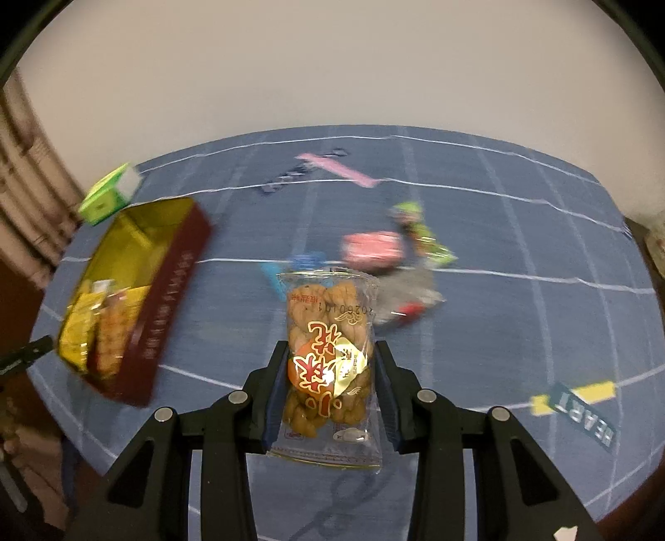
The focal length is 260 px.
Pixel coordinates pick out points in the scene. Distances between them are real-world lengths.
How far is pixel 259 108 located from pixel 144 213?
273 mm

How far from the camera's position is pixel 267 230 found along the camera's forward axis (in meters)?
0.27

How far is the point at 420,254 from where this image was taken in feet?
0.75

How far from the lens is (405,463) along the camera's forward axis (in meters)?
0.15

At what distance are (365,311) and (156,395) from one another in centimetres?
22.1

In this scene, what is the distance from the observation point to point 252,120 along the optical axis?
0.40 meters

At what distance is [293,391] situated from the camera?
0.329ft

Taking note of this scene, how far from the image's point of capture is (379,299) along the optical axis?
18.8 cm

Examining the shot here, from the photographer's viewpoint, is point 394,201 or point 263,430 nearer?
point 263,430

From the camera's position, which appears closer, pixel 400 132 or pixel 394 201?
pixel 394 201

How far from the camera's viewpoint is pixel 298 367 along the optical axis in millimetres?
102

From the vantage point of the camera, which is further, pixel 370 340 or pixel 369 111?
pixel 369 111

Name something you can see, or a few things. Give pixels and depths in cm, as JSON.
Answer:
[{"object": "grey block", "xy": [412, 296], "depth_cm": 18.6}, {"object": "tin", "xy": [175, 287], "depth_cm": 22.9}]

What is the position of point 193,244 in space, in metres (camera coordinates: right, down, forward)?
(-0.154, -0.042, 0.254)

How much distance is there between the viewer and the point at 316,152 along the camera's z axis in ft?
1.13

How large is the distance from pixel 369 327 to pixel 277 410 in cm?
5.6

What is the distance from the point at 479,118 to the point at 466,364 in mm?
402

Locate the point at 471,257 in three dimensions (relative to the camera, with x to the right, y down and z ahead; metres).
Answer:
(0.138, -0.025, 0.226)
